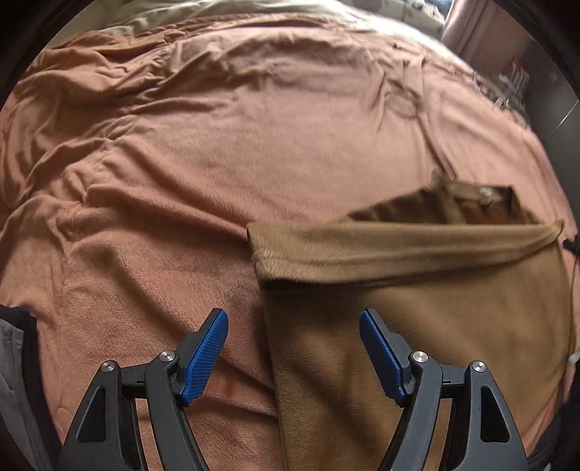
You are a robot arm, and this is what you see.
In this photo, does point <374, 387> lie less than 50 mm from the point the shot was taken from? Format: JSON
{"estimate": false}

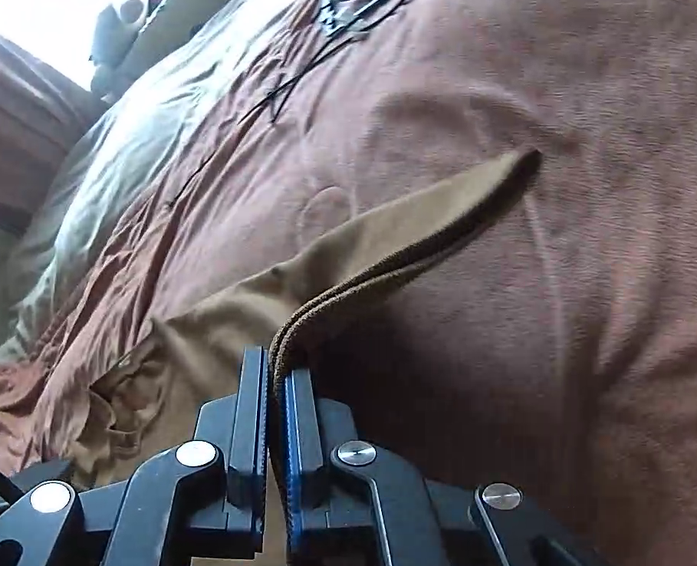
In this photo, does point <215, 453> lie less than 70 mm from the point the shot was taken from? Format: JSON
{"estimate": false}

